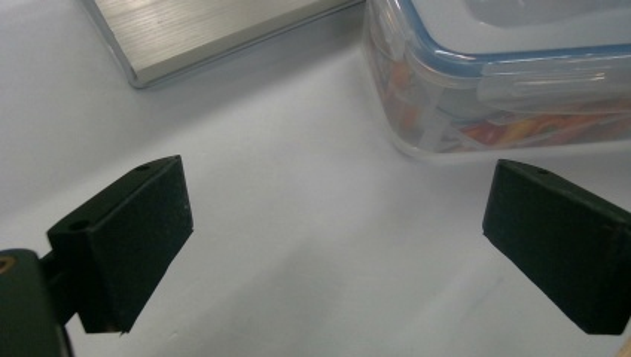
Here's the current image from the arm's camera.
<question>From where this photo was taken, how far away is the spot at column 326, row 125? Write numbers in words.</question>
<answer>Nineteen centimetres</answer>
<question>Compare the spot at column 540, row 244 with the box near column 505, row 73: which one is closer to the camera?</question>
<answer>The spot at column 540, row 244</answer>
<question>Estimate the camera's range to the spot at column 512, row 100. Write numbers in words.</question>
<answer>Thirteen centimetres</answer>
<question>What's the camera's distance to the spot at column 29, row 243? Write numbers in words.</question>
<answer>Fifteen centimetres</answer>
